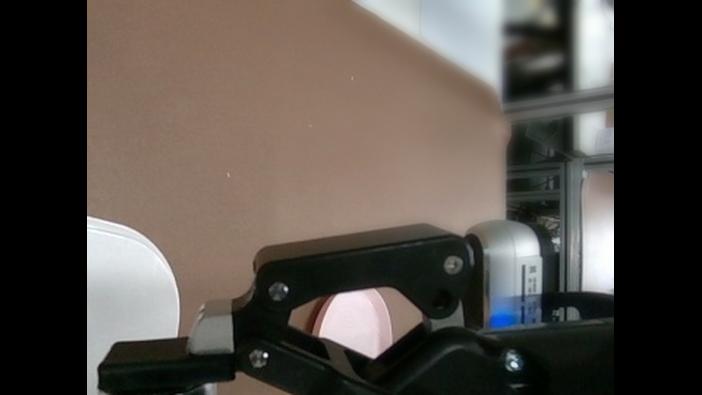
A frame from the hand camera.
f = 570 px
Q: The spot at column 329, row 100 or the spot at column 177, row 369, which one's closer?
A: the spot at column 177, row 369
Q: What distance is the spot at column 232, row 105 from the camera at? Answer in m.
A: 0.627 meters
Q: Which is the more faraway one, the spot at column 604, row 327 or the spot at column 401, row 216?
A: the spot at column 401, row 216
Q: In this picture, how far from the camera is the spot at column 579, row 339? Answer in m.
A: 0.156 meters
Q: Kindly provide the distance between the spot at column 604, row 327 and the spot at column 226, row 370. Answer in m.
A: 0.103 meters
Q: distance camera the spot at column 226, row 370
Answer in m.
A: 0.143 meters
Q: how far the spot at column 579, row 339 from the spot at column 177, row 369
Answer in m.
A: 0.107 meters
